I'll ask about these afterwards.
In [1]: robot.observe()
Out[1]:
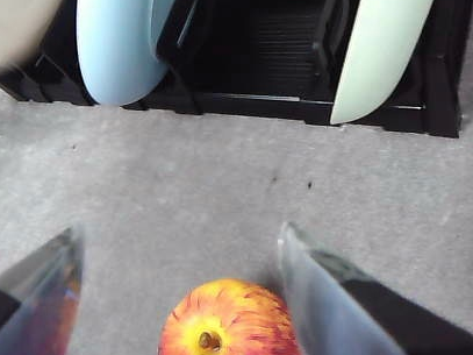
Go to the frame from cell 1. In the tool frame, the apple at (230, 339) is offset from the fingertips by 0.9 inches to the right, 4.2 inches down and 3.2 inches forward.
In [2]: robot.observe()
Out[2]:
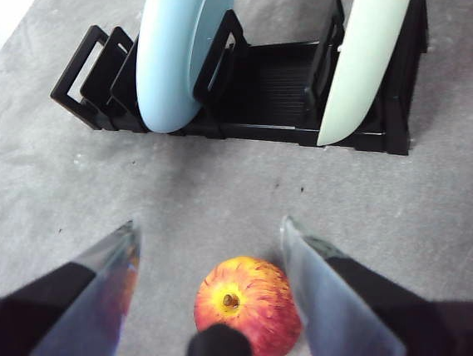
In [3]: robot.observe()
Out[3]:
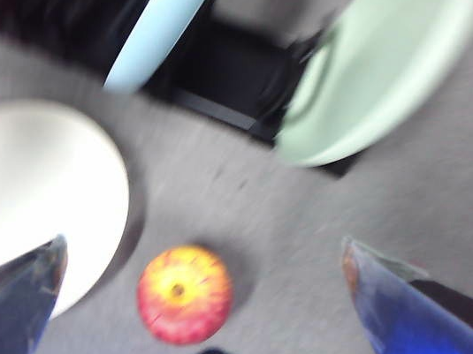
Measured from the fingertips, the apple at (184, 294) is 6.2 inches away.
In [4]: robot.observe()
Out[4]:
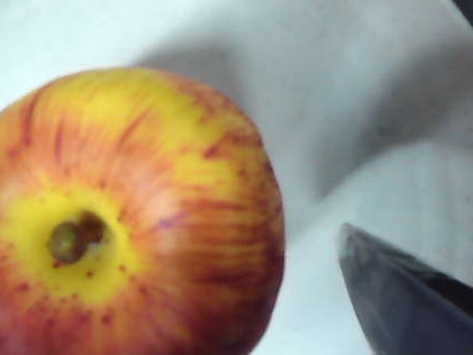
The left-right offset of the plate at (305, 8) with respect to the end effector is 1.5 inches to the right.
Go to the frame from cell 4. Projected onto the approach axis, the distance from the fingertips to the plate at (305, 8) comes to 1.0 inches.
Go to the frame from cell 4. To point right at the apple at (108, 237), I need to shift 0.4 inches to the left and 1.0 inches up.
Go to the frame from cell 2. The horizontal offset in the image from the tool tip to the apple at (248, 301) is 0.9 inches to the right.
